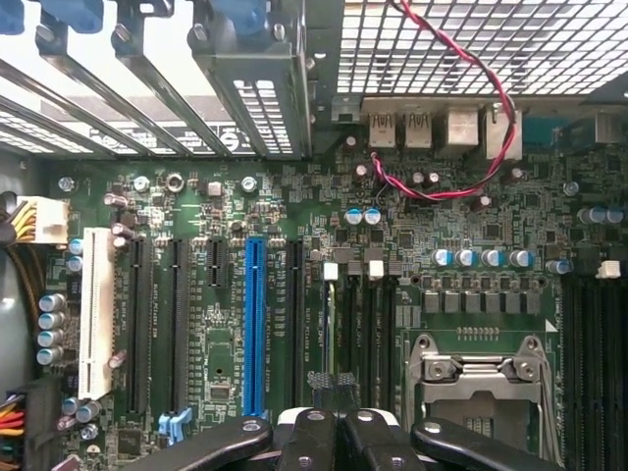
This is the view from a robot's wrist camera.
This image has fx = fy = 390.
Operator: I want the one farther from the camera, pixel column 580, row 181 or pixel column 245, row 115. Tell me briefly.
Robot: Pixel column 580, row 181 is further.
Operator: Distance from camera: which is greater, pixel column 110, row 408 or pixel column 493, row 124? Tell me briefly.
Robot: That's pixel column 110, row 408.
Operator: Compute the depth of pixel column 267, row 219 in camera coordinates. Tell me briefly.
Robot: 208 mm or so.
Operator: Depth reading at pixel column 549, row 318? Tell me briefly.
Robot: 203 mm or so.
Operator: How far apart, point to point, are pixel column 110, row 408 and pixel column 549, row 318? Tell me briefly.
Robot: It's about 240 mm.
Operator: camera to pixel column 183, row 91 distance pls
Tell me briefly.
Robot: Looks like 127 mm.
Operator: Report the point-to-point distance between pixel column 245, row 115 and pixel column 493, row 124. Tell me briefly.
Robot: That's roughly 115 mm.
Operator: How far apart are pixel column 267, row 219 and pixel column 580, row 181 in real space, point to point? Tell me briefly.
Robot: They're about 170 mm apart.
